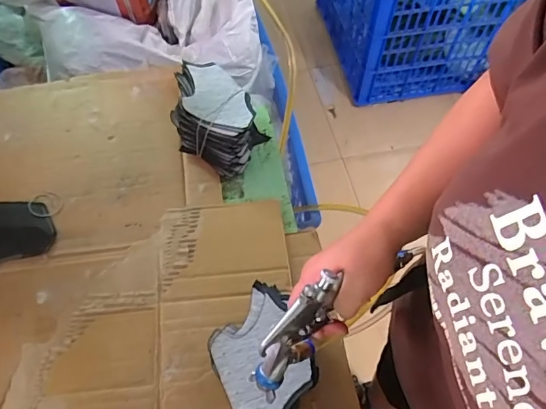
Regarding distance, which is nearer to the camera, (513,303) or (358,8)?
(513,303)

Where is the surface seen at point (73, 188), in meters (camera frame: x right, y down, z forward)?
(-0.316, -0.025, 0.666)

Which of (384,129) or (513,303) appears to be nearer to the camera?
(513,303)

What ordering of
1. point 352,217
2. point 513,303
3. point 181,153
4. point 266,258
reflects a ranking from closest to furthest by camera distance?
point 513,303 → point 266,258 → point 181,153 → point 352,217

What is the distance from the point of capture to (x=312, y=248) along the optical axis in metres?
0.630

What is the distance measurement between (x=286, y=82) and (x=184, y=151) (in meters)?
0.539

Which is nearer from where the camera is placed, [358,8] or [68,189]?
[68,189]

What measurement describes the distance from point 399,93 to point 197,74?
129.5cm

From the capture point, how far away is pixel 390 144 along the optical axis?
169.8 centimetres

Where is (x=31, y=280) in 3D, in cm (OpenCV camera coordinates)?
(-33.5, 10.6, 57.6)

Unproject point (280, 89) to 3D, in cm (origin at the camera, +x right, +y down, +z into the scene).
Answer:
(1.5, -29.8, 114.5)

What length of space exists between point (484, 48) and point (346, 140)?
579mm

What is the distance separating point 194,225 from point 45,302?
0.227m

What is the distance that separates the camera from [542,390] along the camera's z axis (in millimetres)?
220

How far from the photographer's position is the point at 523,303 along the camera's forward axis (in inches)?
9.42

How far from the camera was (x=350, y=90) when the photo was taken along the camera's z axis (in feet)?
6.166

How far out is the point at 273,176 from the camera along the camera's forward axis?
700 mm

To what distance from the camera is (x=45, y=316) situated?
1.805 ft

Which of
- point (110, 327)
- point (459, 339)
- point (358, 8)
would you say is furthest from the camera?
point (358, 8)

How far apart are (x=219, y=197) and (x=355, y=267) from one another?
0.323 m

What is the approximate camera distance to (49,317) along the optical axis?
54.9 centimetres

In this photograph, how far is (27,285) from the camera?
22.52 inches

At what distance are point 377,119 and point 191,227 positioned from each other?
131.5cm
